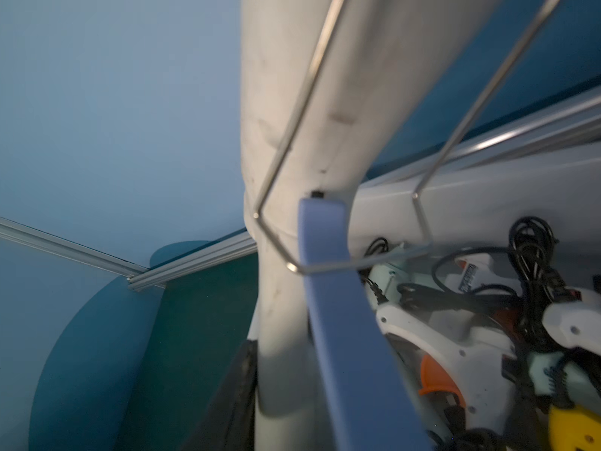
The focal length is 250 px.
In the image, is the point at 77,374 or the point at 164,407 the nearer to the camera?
the point at 164,407

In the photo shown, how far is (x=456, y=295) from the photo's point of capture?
245mm

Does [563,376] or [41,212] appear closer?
[563,376]

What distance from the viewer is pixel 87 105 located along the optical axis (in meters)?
0.30

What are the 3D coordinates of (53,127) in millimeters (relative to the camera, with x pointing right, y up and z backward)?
(-354, 131, -339)

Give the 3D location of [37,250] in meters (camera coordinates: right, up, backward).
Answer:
(-0.688, -0.060, -0.627)

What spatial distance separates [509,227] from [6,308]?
0.97 meters

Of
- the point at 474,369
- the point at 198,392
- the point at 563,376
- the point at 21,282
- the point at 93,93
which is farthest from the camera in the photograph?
the point at 21,282

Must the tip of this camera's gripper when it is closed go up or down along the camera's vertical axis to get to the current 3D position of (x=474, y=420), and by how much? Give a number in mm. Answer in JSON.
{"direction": "down", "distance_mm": 85}

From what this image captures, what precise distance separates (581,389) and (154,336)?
32.95 inches

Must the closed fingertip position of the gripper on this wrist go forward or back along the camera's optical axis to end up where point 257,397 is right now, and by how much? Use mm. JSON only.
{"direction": "back", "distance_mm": 29}

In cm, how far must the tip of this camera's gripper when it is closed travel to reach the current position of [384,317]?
16.6

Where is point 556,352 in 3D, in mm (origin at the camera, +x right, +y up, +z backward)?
(176, -82, -186)

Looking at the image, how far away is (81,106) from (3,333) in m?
0.61

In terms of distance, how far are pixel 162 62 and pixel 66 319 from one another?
2.422 ft

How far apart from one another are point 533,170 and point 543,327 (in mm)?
108

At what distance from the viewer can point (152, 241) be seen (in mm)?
628

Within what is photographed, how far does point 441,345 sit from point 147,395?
0.70 metres

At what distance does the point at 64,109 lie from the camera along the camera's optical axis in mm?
314

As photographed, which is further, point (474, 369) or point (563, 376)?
point (474, 369)

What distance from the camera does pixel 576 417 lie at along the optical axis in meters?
0.17

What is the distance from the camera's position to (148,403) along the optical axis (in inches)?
23.58

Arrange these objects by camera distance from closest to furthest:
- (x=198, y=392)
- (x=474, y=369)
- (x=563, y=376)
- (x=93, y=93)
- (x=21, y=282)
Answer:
(x=563, y=376)
(x=474, y=369)
(x=93, y=93)
(x=198, y=392)
(x=21, y=282)

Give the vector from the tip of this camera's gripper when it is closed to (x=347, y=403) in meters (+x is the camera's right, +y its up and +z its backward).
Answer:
(0.008, 0.020, 0.053)

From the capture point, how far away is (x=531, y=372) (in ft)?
0.62

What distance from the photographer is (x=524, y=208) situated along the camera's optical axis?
8.82 inches

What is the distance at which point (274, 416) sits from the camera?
62mm
